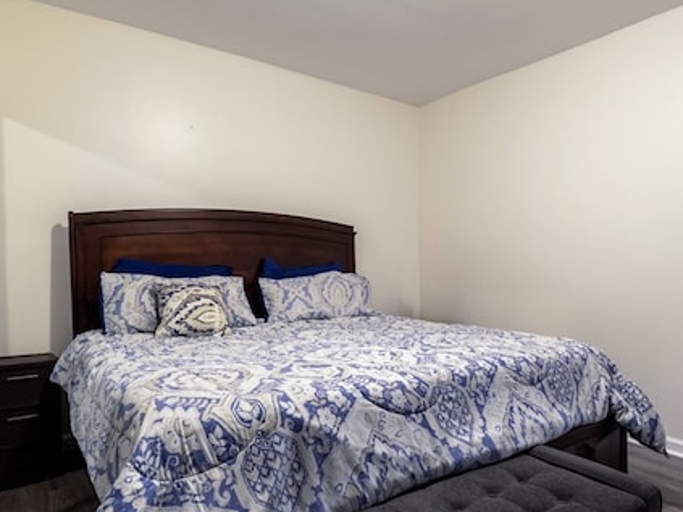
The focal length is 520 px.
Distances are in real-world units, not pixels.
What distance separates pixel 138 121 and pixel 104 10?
59 centimetres

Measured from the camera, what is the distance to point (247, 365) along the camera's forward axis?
1808 mm

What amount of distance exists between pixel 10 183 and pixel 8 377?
102 centimetres

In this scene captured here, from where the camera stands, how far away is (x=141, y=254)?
10.3 feet

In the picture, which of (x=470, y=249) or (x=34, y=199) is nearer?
(x=34, y=199)

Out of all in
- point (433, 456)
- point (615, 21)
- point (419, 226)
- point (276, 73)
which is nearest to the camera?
point (433, 456)

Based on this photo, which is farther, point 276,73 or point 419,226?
point 419,226

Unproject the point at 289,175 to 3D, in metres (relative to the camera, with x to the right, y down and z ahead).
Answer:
(-0.36, -0.57, 3.81)

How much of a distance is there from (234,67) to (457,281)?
2.22 m

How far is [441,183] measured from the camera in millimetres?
4254

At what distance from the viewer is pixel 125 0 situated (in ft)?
9.61

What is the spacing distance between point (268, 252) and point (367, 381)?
6.90 feet

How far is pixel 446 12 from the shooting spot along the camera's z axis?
9.42 ft

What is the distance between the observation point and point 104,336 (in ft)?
8.63

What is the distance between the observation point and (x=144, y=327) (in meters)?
2.73

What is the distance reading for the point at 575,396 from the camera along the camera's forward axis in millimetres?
1991

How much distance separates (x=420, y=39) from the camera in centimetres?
321

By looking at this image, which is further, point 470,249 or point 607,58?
point 470,249

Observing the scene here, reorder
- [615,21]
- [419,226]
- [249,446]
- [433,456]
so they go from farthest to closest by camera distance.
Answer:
[419,226], [615,21], [433,456], [249,446]

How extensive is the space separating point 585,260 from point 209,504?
270 cm

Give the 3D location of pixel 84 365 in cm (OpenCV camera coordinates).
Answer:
(-104, 46, 223)

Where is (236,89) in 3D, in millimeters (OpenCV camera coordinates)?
(-679, -1088, 3597)

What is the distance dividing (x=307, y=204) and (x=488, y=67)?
5.20 feet
